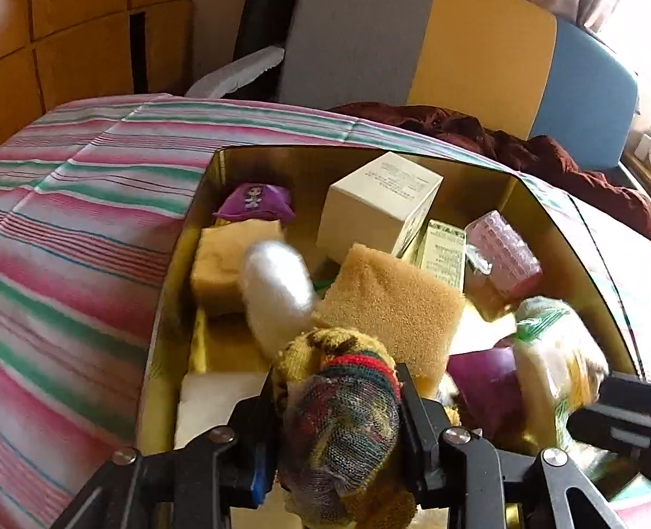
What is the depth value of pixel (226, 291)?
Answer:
Approximately 0.176m
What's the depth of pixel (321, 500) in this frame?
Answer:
Approximately 0.074m
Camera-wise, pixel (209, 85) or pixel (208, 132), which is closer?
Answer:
Pixel (208, 132)
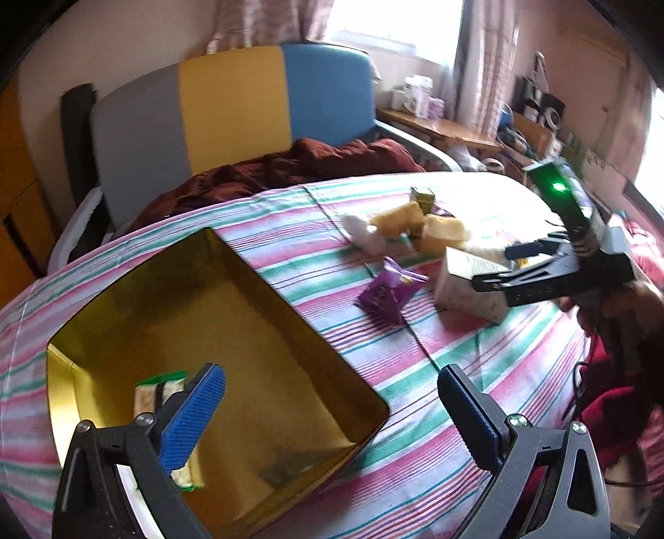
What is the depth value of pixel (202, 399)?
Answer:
Approximately 0.086m
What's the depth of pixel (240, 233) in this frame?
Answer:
Approximately 0.349m
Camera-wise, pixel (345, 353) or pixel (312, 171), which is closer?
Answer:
Pixel (345, 353)
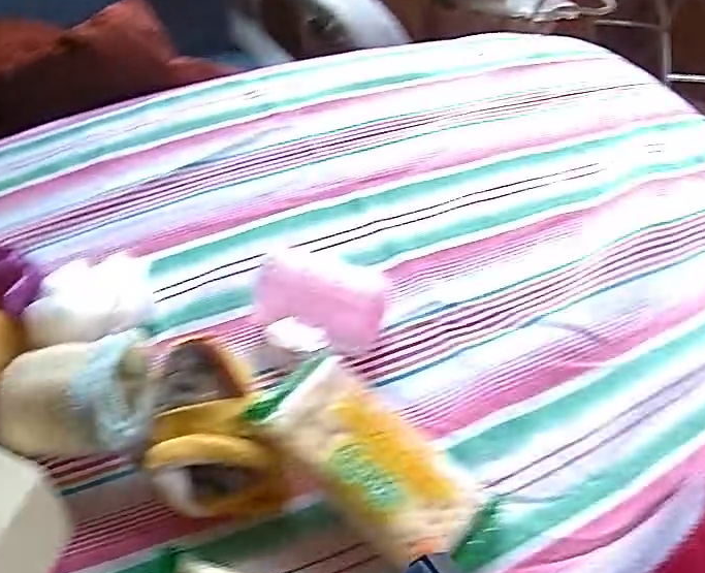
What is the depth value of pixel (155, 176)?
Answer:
Approximately 0.422m
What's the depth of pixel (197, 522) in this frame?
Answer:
Approximately 0.253m
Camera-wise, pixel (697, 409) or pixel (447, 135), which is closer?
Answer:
Pixel (697, 409)
